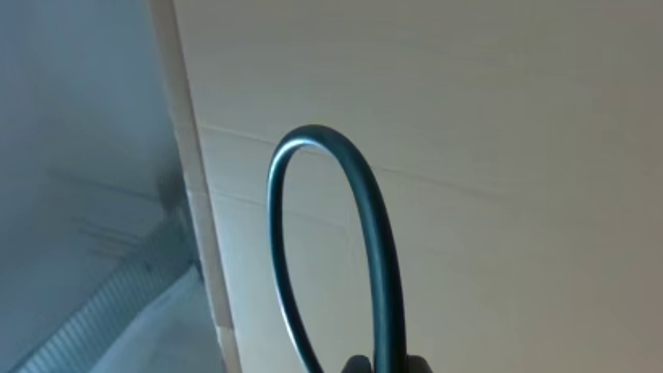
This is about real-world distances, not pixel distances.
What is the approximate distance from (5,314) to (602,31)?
94.73 inches

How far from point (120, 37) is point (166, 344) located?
4.839ft

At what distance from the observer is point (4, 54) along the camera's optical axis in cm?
203.5

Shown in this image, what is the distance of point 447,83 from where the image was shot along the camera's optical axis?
0.483 meters

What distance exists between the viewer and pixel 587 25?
1.315ft

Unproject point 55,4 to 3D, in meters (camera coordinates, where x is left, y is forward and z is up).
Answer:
(1.055, 2.141, 0.705)

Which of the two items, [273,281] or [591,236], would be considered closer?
[591,236]

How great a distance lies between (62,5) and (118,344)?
140.0cm

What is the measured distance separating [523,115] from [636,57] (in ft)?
0.345

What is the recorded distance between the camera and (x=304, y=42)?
0.531 meters

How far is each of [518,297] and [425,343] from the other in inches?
6.21

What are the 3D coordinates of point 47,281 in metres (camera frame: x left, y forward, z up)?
(1.163, 2.295, -0.395)

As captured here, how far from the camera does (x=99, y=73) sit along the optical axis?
2.385 meters

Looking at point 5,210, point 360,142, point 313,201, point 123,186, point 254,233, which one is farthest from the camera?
point 123,186

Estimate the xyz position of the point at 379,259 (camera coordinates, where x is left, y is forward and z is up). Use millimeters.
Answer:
(-9, 97, -13)

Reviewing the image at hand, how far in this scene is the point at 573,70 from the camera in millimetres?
424

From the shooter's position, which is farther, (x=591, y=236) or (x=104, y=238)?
(x=104, y=238)

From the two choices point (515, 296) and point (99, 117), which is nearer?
point (515, 296)

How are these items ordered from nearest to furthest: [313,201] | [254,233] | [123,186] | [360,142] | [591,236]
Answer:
[591,236], [360,142], [313,201], [254,233], [123,186]

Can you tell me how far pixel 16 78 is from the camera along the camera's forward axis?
2.101m

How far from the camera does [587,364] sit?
58.3 centimetres

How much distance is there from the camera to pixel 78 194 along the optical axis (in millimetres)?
2485

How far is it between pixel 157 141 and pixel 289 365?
2.123m
